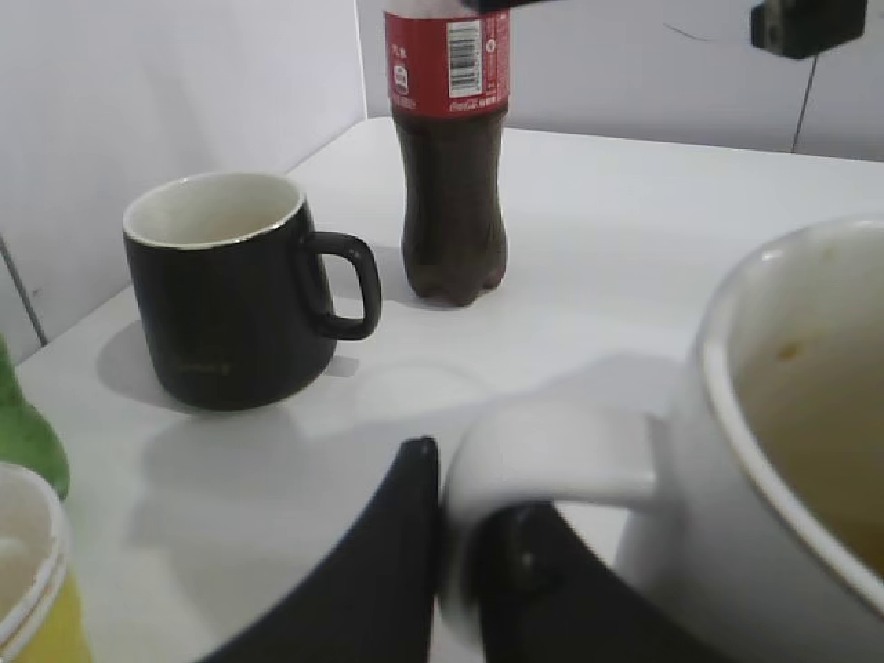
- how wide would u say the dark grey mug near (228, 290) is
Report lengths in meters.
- 0.107 m.
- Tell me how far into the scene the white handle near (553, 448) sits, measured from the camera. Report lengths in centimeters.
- 8.9 cm.
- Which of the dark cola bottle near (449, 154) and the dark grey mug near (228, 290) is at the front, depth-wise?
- The dark grey mug.
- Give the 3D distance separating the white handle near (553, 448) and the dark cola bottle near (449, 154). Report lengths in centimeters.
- 27.4 cm.
